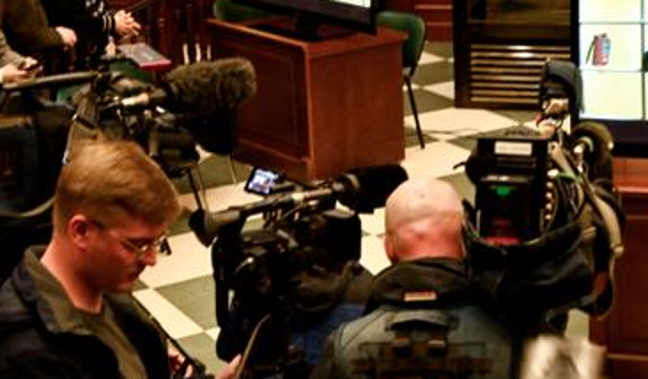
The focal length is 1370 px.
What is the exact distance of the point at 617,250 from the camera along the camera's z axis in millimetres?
2981

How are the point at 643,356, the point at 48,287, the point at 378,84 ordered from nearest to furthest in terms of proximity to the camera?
the point at 48,287, the point at 643,356, the point at 378,84

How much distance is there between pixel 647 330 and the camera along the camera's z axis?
4.70m

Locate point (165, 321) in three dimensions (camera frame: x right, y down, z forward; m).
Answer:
(-0.63, 0.52, 5.50)

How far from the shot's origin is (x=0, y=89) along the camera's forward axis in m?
3.39

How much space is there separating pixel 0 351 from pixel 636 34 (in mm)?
2950

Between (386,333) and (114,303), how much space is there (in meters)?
0.51

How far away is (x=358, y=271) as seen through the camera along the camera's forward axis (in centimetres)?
300

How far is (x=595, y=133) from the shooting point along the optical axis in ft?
11.5

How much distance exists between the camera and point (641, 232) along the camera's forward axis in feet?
15.1

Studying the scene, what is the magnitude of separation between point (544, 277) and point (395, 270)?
0.96ft

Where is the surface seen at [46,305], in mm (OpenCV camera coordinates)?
(-458, 192, 2302)

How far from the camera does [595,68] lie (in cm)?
472

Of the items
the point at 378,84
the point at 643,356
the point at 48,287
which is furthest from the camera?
the point at 378,84

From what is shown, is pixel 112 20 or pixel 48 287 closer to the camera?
pixel 48 287

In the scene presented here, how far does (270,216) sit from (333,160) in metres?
4.21

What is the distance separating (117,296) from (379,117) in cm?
460

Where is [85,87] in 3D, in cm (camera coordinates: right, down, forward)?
(-68, -29, 397)

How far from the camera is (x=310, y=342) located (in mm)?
2882

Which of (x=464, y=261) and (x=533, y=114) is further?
(x=533, y=114)

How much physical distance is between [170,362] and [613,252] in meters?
0.99

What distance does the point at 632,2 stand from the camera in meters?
4.60

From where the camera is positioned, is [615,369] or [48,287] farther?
[615,369]
